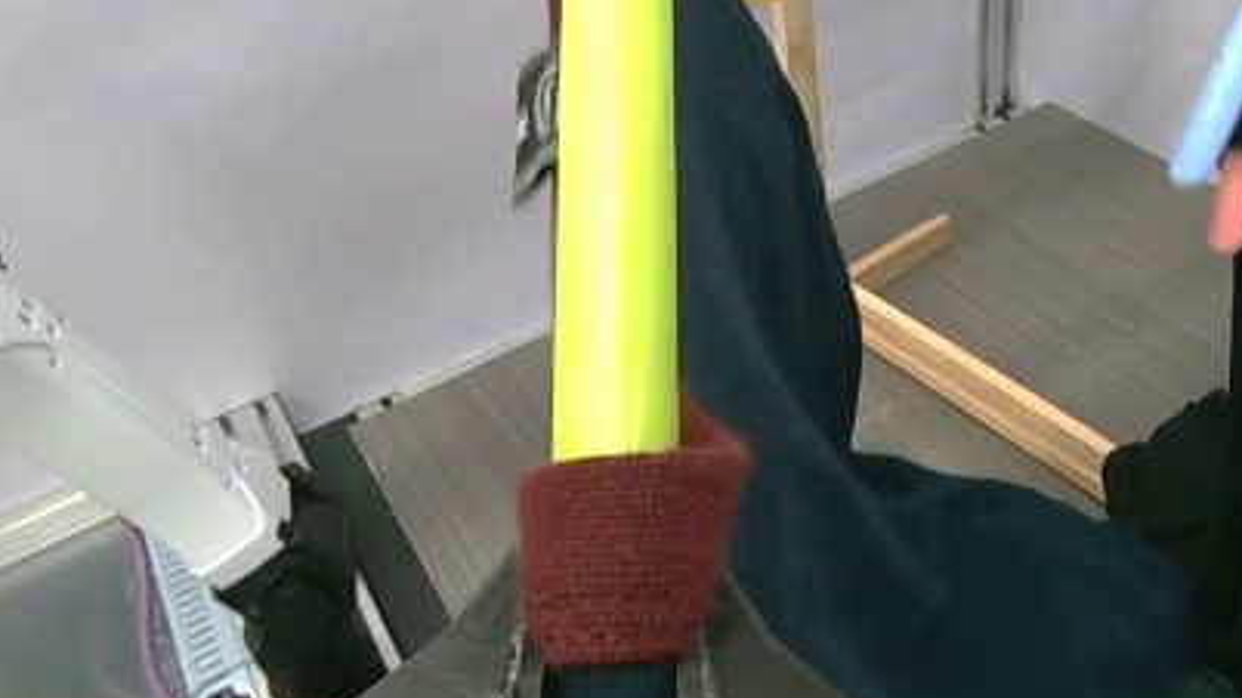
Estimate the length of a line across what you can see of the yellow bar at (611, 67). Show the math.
Actual size: about 1.2 cm
Edges: (560, 67), (671, 67)
Size in the image = 671 - 560 = 111 px
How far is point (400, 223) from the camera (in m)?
0.957
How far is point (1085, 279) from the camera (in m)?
0.926
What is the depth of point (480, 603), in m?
0.116
